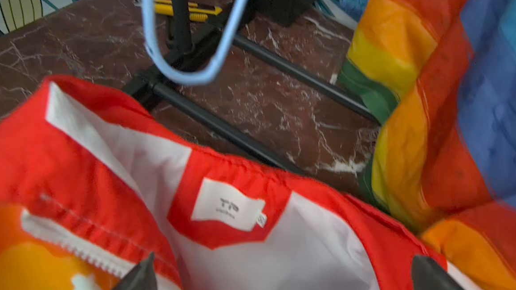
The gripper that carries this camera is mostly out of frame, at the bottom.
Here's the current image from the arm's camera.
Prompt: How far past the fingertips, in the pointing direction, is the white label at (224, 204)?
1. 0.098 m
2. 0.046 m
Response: 1. 0.098 m

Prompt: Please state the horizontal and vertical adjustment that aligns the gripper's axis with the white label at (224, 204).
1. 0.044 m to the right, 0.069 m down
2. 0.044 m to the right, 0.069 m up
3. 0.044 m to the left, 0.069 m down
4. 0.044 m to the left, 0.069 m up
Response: 3. 0.044 m to the left, 0.069 m down

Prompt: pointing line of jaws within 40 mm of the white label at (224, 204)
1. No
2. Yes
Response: 1. No

